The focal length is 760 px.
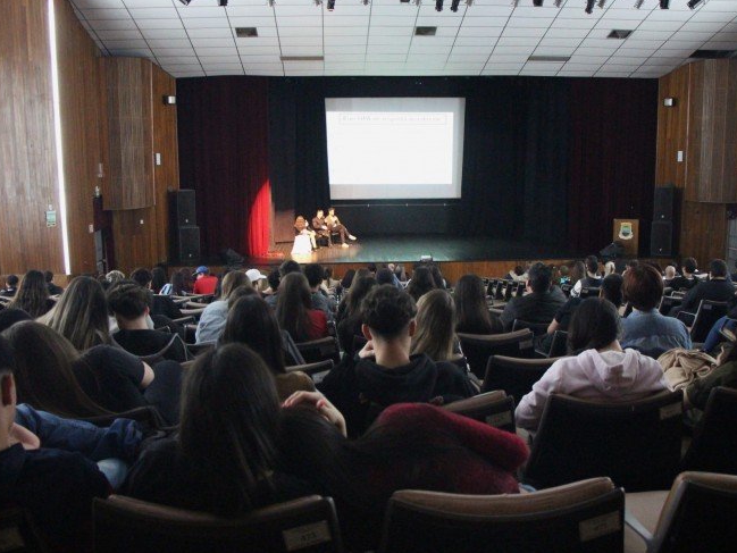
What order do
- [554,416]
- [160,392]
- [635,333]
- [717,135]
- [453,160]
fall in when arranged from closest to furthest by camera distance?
[554,416], [160,392], [635,333], [717,135], [453,160]

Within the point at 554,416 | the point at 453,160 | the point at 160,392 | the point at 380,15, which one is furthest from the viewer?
the point at 453,160

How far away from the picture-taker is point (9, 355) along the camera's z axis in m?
1.72

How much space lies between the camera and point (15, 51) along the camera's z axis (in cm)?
936

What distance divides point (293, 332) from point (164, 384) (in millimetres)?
1691

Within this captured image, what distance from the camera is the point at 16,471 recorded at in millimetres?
1635

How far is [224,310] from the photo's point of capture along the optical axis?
4773 mm

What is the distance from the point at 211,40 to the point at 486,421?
11.6 meters

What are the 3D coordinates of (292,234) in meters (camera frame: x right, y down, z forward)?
(-1.59, -0.88, 15.87)

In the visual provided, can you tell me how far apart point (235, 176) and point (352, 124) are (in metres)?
2.71

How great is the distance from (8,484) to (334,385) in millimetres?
1150

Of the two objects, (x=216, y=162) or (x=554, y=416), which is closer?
(x=554, y=416)

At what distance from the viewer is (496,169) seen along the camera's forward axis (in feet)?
55.7

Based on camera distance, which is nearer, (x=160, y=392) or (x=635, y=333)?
(x=160, y=392)

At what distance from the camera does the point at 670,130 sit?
14.9 metres

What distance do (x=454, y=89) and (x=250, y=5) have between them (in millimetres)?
6057

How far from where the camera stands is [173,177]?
48.6 feet

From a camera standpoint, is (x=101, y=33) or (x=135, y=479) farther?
(x=101, y=33)

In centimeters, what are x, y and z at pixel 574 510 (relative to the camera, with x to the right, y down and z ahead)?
(40, 45, 145)

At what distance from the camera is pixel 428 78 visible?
1593 centimetres

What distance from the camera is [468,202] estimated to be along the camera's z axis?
17.2 metres

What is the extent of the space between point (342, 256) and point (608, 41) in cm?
597

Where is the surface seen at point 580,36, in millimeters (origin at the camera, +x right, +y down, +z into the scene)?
(3579, -4037, 12747)
